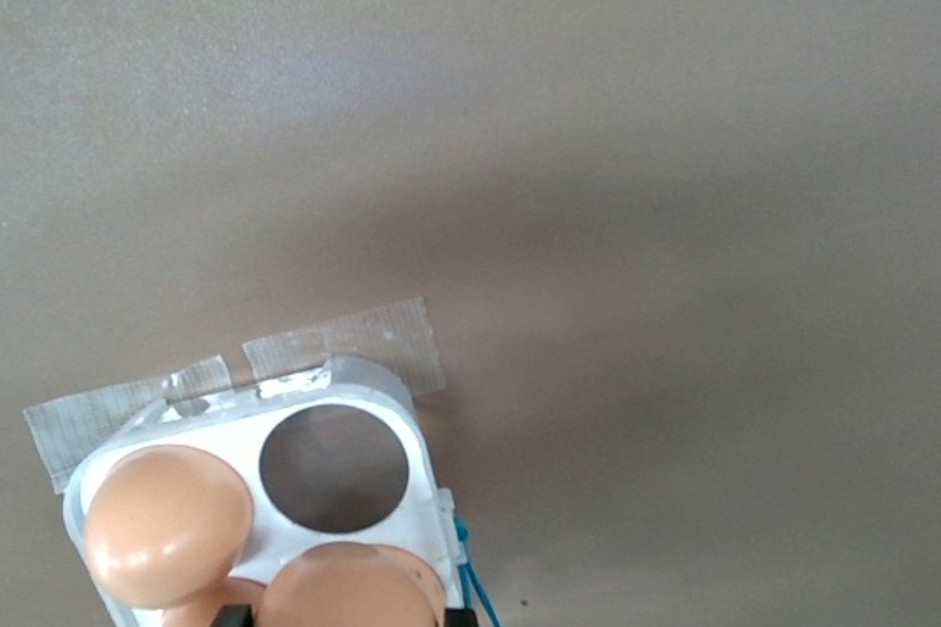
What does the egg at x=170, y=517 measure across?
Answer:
40 millimetres.
